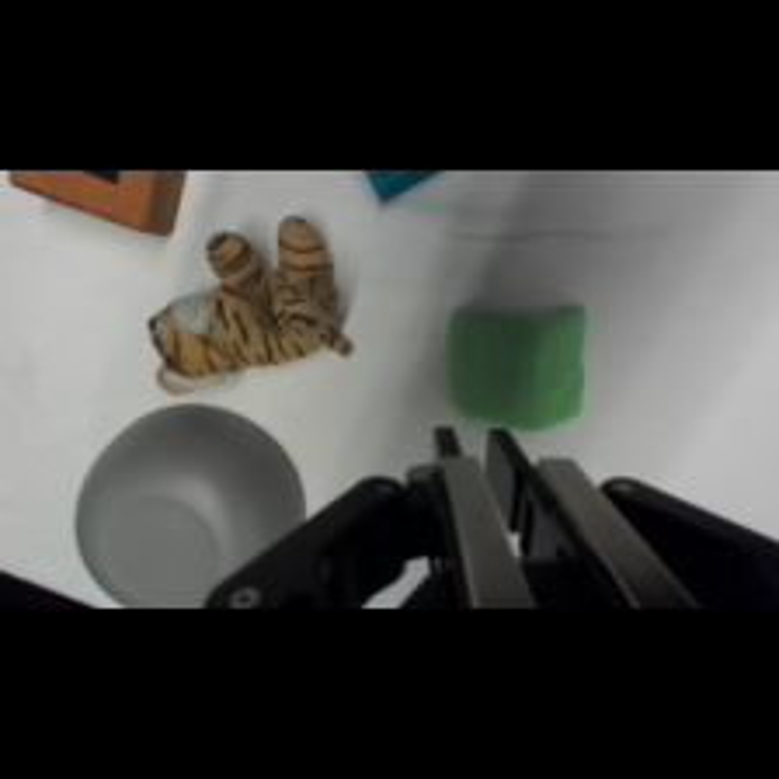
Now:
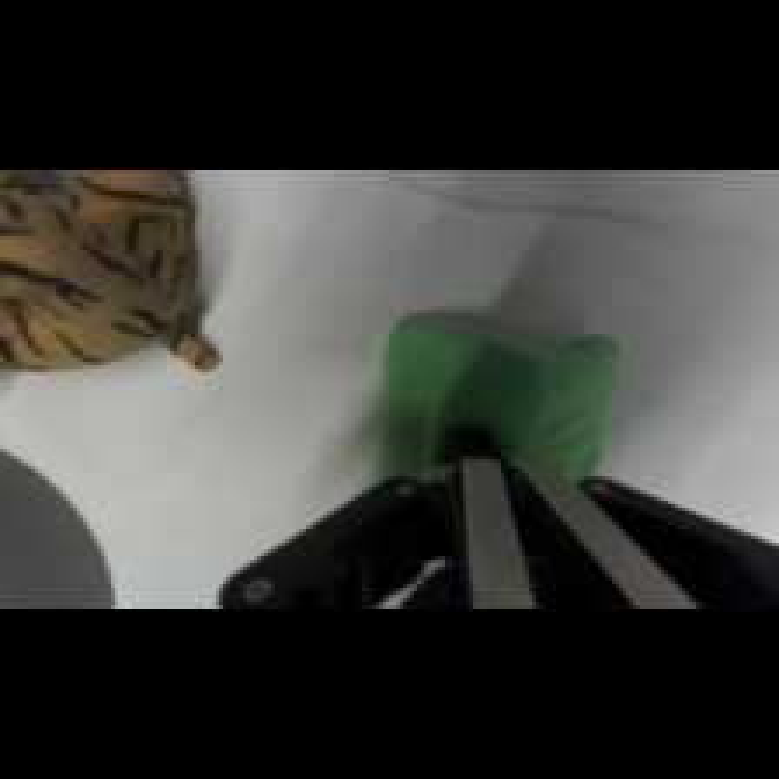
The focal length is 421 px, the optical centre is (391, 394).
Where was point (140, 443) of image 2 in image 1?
[313, 402]
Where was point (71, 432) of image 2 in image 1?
[276, 400]
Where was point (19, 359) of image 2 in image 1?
[272, 360]
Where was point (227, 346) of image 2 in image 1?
[358, 340]
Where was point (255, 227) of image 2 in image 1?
[366, 271]
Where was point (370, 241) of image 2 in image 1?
[431, 269]
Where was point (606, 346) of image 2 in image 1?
[577, 310]
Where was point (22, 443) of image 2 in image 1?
[250, 410]
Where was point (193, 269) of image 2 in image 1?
[335, 299]
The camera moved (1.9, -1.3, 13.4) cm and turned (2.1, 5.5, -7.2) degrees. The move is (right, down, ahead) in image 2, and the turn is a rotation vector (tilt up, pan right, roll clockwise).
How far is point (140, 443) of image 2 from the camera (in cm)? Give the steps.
Same point in image 1: (313, 402)
Lens distortion: small
Without the rotation = (313, 402) rotated by (-2.1, -5.5, 7.2) degrees = (269, 405)
Disparity in x = 269 - 140 = 129 px
Pixels from centre = 269 - 391 = -122 px
Depth = (focal length · move right - pixels from centre · move ahead) / disparity = (421 · 1.9 - (-122) · 13.4) / 129 = (799.9 - (-1634.8)) / 129 = 2434.7 / 129 = 18.9 cm
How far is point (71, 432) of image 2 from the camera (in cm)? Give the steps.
Same point in image 1: (276, 400)
Lens distortion: small
Without the rotation = (276, 400) rotated by (-2.1, -5.5, 7.2) degrees = (230, 398)
Disparity in x = 230 - 71 = 159 px
Pixels from centre = 230 - 391 = -161 px
Depth = (focal length · move right - pixels from centre · move ahead) / disparity = (421 · 1.9 - (-161) · 13.4) / 159 = (799.9 - (-2157.4)) / 159 = 2957.3 / 159 = 18.6 cm
